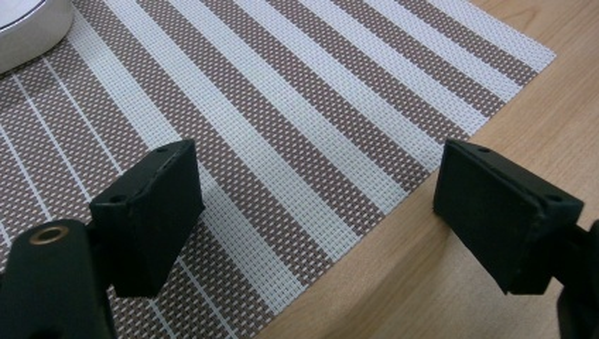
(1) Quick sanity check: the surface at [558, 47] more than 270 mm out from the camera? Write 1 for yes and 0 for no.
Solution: 0
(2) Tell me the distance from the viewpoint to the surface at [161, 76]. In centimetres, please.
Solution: From the viewpoint of this photo, the surface at [161, 76] is 12.4 cm away.
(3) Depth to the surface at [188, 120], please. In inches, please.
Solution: From the lens, the surface at [188, 120] is about 4.5 in away.
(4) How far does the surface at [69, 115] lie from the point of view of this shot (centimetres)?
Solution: From the viewpoint of this photo, the surface at [69, 115] is 11.7 cm away.
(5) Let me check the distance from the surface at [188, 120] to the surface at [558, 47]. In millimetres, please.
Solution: In the real scene, the surface at [188, 120] and the surface at [558, 47] are separated by 157 mm, point to point.
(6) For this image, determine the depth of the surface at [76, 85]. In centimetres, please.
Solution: The camera sees the surface at [76, 85] at a depth of 12.3 cm.
